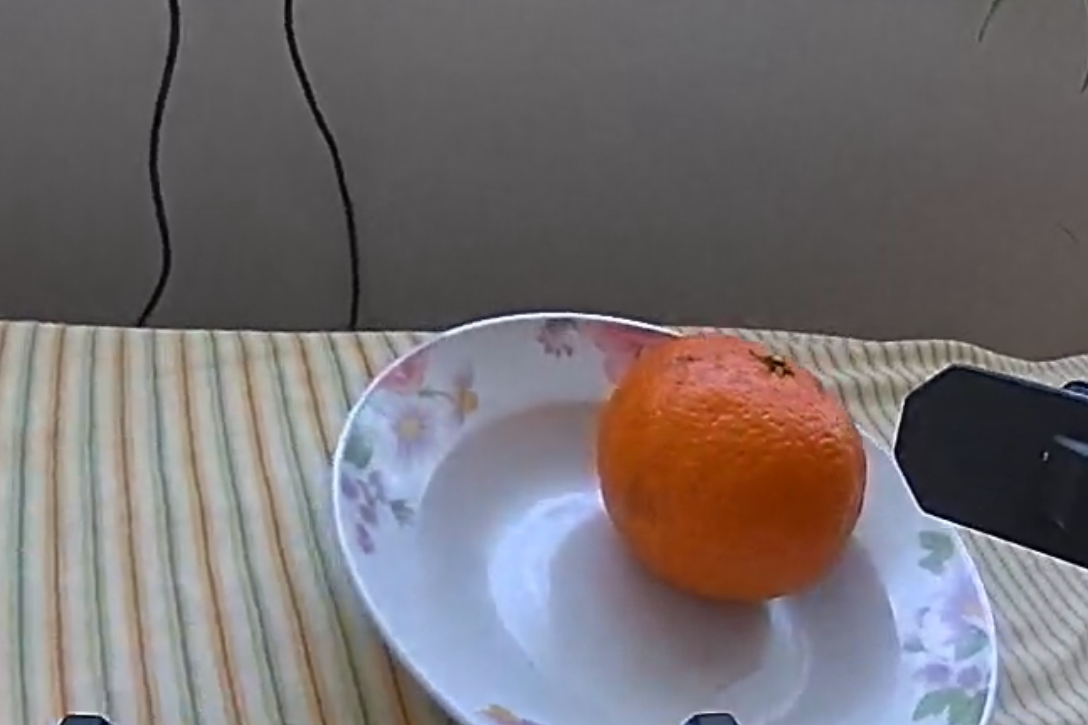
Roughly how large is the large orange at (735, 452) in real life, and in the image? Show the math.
Physical size ≈ 6.3 cm
Opposite edges: (671, 582), (783, 358)
Apparent size = √((783 - 671)² + (582 - 358)²) = 250 px
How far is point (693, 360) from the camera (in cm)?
24.9
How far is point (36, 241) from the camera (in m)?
0.444
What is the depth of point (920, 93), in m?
0.502
